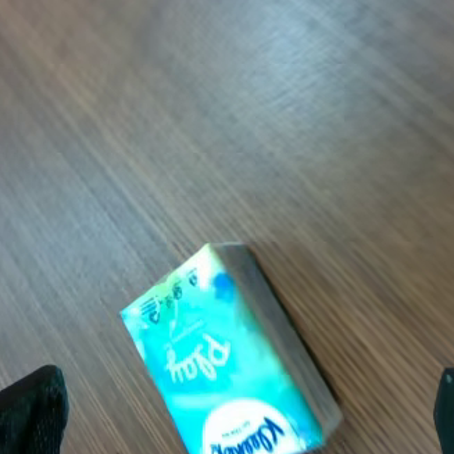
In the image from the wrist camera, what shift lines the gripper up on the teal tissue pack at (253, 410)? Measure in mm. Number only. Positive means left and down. [-1, 42]
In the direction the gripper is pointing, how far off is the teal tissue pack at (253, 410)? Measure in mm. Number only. 34
